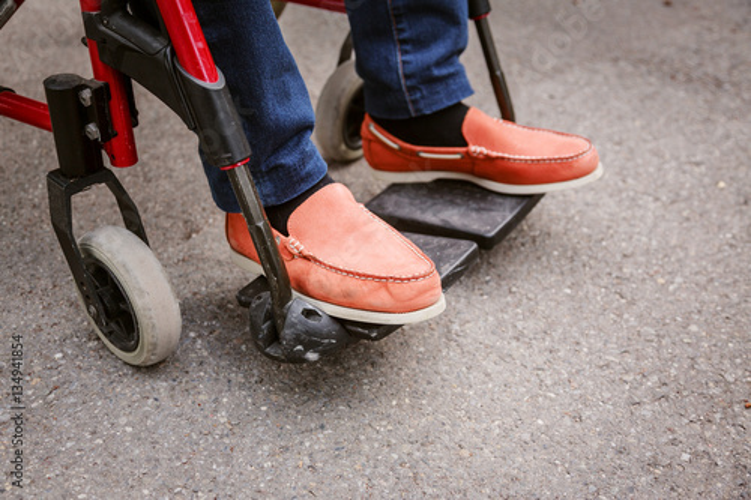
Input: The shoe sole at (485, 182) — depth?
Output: around 1.25m
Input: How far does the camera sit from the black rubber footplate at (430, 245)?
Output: around 1.16m
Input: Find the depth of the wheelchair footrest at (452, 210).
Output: around 1.24m
